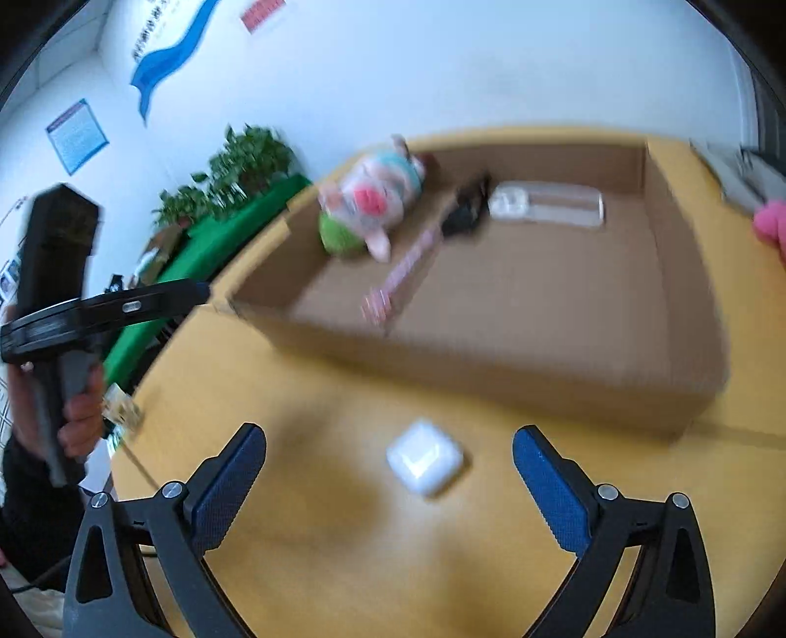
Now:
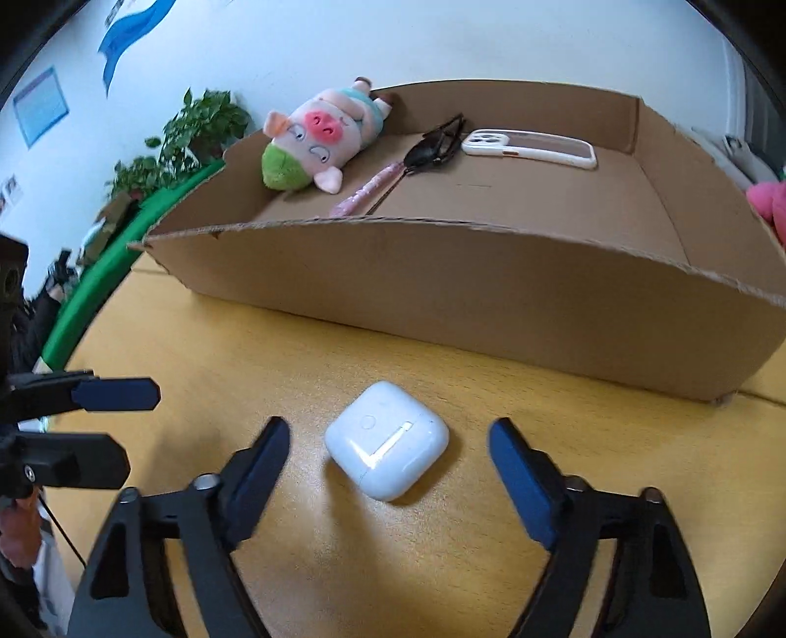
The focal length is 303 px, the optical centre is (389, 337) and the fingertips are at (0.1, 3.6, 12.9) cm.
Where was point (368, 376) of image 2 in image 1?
[414, 414]
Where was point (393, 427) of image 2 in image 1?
[429, 450]
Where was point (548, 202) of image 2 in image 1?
[556, 272]
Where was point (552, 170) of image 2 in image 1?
[565, 231]
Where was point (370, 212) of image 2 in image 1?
[415, 289]
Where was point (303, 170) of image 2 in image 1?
[357, 239]
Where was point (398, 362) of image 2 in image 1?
[435, 407]
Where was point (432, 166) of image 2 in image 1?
[464, 234]
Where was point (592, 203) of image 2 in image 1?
[596, 268]
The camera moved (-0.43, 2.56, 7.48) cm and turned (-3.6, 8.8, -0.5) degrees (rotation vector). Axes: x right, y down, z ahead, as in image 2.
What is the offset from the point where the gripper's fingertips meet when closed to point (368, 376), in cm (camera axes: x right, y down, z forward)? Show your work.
Match in image 1: (414, 414)
Lens distortion: too large to triangulate
Estimated depth ≈ 15.3 cm
Right of the camera = (x - centre x) * depth / focal length = (368 - 389) * 15.3 / 303 = -1.1 cm
Down from the camera = (y - centre y) * depth / focal length = (376 - 337) * 15.3 / 303 = 2.0 cm
From the fingertips = (right, down, depth) - fingertips = (-1.1, 2.0, 15.3) - (0.1, 3.6, 12.9) = (-1.2, -1.6, 2.4) cm
Would closing now pinch that exact spot? no
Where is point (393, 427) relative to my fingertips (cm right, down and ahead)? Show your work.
Match in image 1: (429, 450)
Lens distortion: too large to triangulate
Estimated depth ≈ 11.1 cm
Right of the camera = (x - centre x) * depth / focal length = (393 - 389) * 11.1 / 303 = 0.1 cm
Down from the camera = (y - centre y) * depth / focal length = (427 - 337) * 11.1 / 303 = 3.3 cm
From the fingertips = (right, down, depth) - fingertips = (0.1, 3.3, 11.1) - (0.1, 3.6, 12.9) = (0.0, -0.3, -1.8) cm
Would closing now pinch that exact spot? yes
